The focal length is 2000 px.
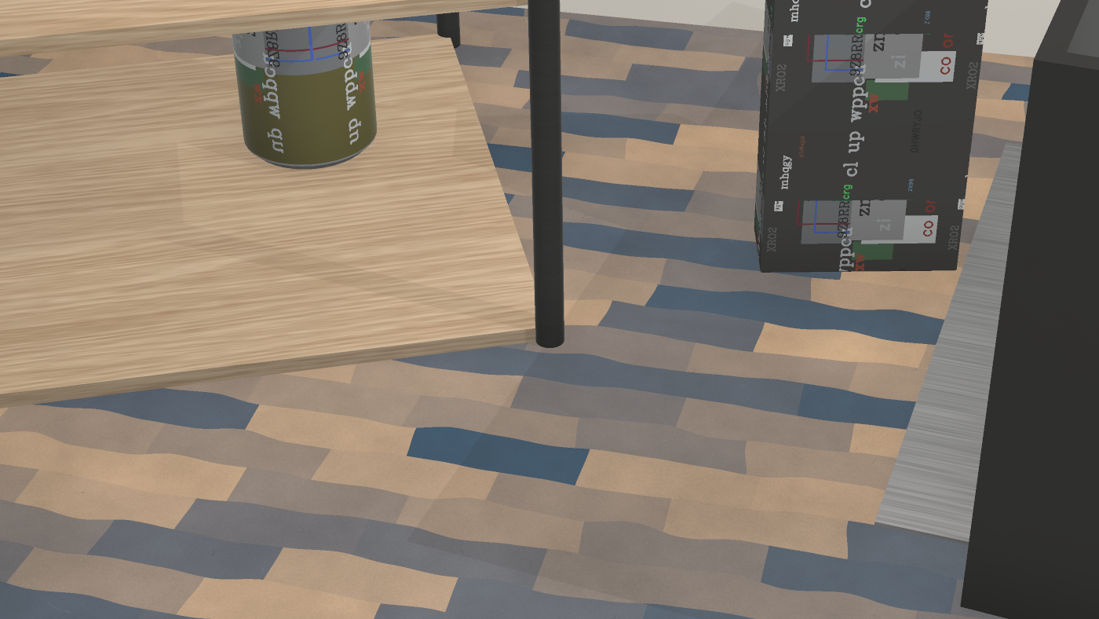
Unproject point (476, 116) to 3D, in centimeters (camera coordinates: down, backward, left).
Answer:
(-9.8, -101.8, 3.7)

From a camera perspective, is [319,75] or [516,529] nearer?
[516,529]

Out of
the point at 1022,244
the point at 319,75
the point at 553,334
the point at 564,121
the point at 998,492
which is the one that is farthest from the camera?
the point at 564,121

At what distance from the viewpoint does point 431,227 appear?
0.930m

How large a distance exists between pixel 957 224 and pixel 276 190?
320mm

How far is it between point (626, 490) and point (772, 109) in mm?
187

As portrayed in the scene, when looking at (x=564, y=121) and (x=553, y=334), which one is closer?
(x=553, y=334)

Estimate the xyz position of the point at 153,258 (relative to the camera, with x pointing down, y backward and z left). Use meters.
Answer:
(-0.023, -0.912, 0.180)

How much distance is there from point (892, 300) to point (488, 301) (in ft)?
0.587

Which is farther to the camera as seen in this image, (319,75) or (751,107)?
(751,107)

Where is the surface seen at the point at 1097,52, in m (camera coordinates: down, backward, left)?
(-0.089, -0.692, -0.189)

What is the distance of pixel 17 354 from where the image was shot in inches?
33.49

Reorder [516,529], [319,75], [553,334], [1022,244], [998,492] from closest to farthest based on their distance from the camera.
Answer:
1. [1022,244]
2. [998,492]
3. [516,529]
4. [553,334]
5. [319,75]

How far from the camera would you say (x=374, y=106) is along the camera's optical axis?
986 millimetres

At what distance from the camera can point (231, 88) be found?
104.7 cm

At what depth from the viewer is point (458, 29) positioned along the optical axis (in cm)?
109.4

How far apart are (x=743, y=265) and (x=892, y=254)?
0.067 m

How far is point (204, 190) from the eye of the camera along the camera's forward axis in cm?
96.1

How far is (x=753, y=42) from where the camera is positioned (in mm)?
1098

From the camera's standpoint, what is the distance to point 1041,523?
0.690 m

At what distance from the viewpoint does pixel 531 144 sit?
2.655 ft

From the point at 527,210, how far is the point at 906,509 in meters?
0.270

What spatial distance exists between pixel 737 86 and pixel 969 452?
1.055ft
